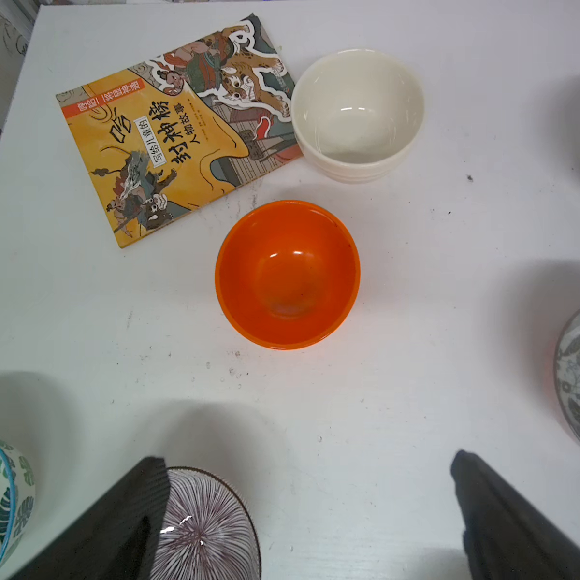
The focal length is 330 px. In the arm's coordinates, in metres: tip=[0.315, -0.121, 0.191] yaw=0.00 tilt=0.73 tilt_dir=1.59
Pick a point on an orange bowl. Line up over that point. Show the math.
Orange bowl: pixel (289, 270)
Going straight down, the gripper lands at: (314, 410)
Offset right in the image ≈ -0.021 m
Offset up in the image ≈ 0.108 m
Image right, in the arm's axes = (cos(yaw), sin(yaw)) = (cos(0.00), sin(0.00)) = (1.000, 0.000)
Image up, in the arm's axes = (-sin(yaw), cos(yaw)) = (0.000, 1.000)
Move = offset right × image right + offset up × image up = -0.021 × (1.000, 0.000) + 0.108 × (0.000, 1.000) = (-0.021, 0.108) m
Goal = tip + move = (0.315, -0.121) + (-0.021, 0.108) = (0.294, -0.013) m
Length of the move = √((-0.021)² + 0.108²) = 0.110 m
Lined up to begin with (within 0.02 m)? 0.110 ≥ 0.02, so no
